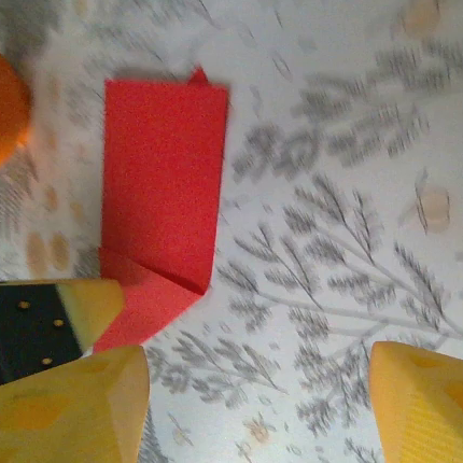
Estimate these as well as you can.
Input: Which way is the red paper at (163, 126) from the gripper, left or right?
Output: left
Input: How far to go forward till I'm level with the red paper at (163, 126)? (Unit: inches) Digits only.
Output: 5.7
